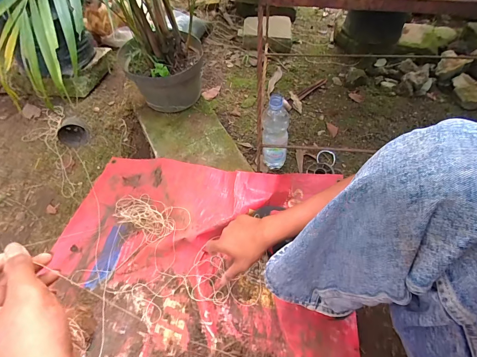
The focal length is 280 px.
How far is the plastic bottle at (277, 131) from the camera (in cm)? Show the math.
Edge pixels: (277, 94), (272, 169)
True size ≈ 20.0 cm
Size in pixels = √((277 - 272)² + (169 - 94)²) = 75 px
Distance from the camera = focal length · true size / size in pixels = 280 · 20.0 / 75 = 74.7 cm
